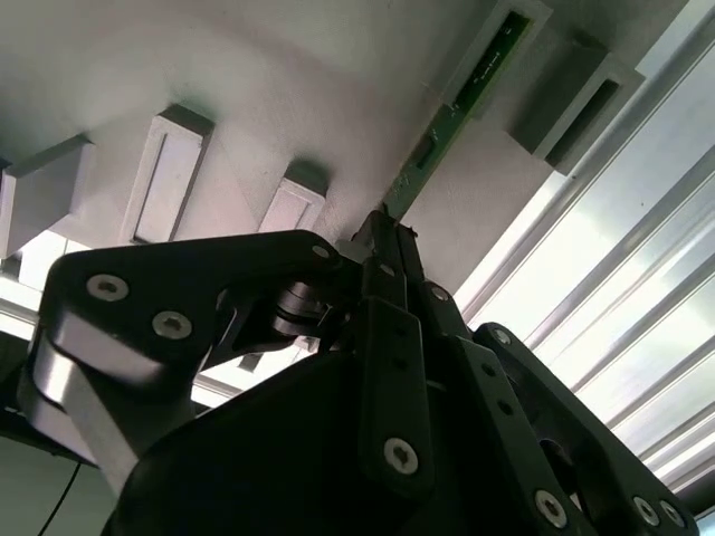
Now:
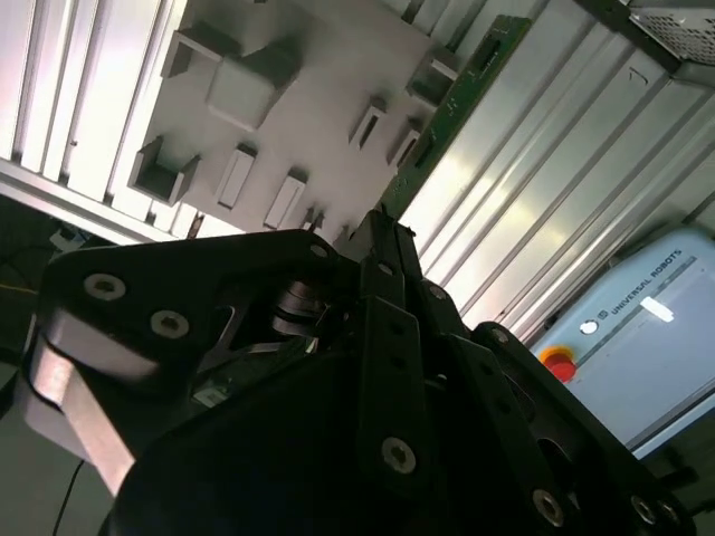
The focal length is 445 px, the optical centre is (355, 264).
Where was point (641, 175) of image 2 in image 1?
out of view
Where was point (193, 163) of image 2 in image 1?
[61, 154]
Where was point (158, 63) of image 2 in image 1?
out of view
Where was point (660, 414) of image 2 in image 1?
out of view
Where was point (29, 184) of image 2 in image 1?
out of view
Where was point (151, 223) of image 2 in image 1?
[18, 278]
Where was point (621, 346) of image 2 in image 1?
out of view
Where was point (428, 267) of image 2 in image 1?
[559, 352]
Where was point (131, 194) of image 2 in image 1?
out of view
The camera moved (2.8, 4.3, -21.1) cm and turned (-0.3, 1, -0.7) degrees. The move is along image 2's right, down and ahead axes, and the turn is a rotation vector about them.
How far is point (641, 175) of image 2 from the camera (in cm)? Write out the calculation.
Match in image 1: out of view, so can't triangulate
Depth ≈ 38.7 cm
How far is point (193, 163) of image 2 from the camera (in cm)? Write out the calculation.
Match in image 1: (61, 154)
Lens distortion: small
Corrected for the turn = (61, 154) rotated by (0.3, -1, 0.7) degrees = (51, 147)
Shift in x = 51 - 193 = -142 px
Pixels from centre = 51 - 355 = -304 px
Depth = (focal length * move right - pixels from centre * move ahead) / shift = (445 * 2.8 - (-304) * (-21.1)) / (-142) = (1246 - 6414.4) / (-142) = -5168.4 / (-142) = 36.4 cm
